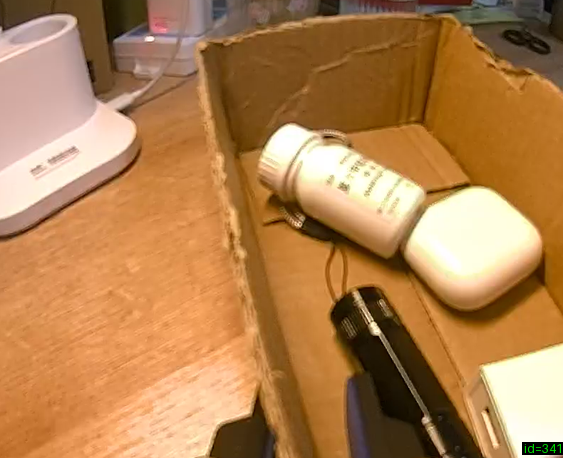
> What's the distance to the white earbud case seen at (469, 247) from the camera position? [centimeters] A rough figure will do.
14 centimetres
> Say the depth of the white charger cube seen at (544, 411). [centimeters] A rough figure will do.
10 centimetres
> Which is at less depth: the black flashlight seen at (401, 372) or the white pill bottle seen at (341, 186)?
the black flashlight
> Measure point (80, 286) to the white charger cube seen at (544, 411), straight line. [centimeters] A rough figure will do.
17 centimetres
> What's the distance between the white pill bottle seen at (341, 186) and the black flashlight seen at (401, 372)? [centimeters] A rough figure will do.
7 centimetres
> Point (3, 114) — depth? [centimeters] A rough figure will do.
18 centimetres
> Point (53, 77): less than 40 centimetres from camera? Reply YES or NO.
YES
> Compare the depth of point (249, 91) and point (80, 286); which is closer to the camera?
point (80, 286)
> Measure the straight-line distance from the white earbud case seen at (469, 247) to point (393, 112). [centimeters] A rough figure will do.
10 centimetres
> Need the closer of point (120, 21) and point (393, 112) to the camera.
point (393, 112)
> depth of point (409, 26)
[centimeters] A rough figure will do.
19 centimetres
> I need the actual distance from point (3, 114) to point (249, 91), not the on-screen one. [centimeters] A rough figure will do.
13 centimetres
